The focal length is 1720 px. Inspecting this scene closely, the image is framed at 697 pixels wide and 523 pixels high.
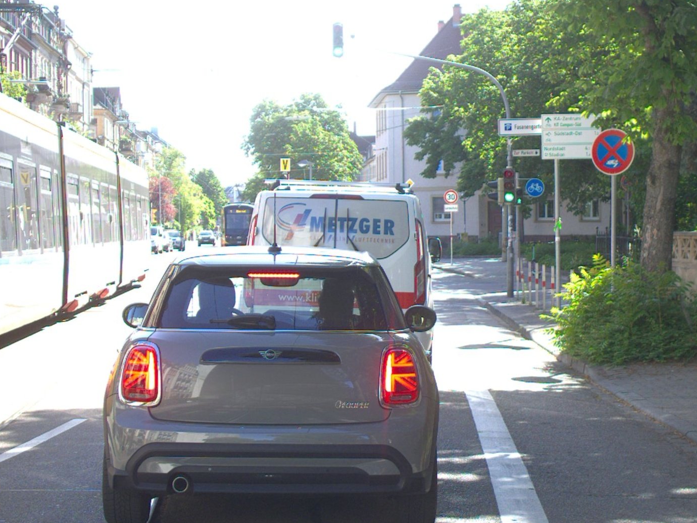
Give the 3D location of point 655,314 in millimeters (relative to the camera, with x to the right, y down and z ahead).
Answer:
(3589, 616, 20199)

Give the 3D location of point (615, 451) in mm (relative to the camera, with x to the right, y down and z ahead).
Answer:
(1968, 1395, 12726)

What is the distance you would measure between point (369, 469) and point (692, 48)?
44.6ft

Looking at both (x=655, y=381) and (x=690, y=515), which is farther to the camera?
(x=655, y=381)

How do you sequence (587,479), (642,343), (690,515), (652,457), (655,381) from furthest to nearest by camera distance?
(642,343), (655,381), (652,457), (587,479), (690,515)

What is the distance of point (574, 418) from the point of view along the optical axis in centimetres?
1497

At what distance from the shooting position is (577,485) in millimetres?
10855

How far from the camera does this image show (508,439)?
520 inches

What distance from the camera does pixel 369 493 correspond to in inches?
324

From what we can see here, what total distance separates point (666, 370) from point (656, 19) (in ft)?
13.4

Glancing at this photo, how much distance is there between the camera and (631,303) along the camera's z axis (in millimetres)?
21412

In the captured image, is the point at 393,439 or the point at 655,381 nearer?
the point at 393,439

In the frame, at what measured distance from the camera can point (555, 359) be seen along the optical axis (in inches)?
904

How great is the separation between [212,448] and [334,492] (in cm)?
63

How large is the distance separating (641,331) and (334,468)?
12416 millimetres

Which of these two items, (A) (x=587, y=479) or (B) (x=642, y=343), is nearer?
(A) (x=587, y=479)

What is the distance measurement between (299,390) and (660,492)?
3.30 metres

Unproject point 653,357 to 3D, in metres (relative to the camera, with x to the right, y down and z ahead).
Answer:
(3.50, 1.10, 19.85)

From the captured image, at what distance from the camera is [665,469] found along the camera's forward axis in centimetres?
1184

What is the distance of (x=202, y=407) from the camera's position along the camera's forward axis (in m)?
8.33

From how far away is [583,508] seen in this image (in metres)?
9.92

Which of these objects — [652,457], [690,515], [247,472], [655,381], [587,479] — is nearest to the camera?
[247,472]

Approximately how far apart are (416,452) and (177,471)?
45.3 inches
